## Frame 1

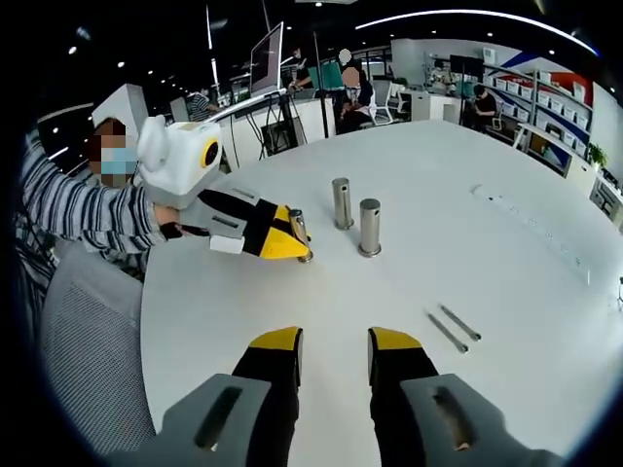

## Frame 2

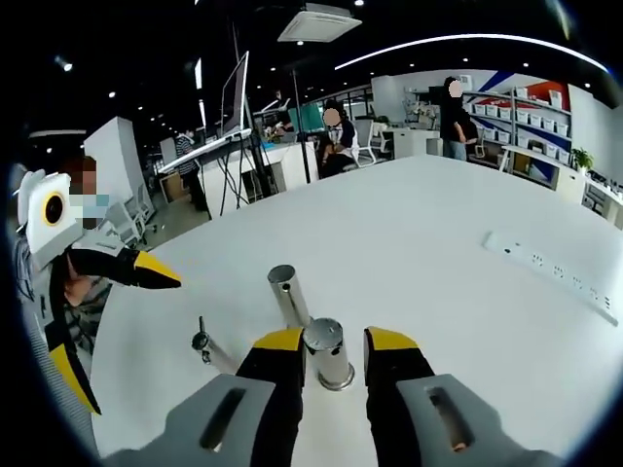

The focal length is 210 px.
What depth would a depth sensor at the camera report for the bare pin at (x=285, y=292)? 13 centimeters
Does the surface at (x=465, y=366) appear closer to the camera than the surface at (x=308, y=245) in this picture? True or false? True
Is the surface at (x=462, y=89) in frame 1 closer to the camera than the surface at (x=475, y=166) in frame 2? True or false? False
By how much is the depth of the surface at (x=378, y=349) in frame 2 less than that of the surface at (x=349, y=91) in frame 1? 179 centimeters
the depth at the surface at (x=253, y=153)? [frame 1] 183 centimeters
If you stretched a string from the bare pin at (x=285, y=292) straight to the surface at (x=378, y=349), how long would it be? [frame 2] 7 centimeters
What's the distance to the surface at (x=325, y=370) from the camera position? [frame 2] 10 centimeters
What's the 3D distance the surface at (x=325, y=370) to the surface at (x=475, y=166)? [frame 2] 85 centimeters
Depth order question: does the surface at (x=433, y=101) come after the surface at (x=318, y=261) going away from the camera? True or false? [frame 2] True
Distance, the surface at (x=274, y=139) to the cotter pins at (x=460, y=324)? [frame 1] 259 centimeters
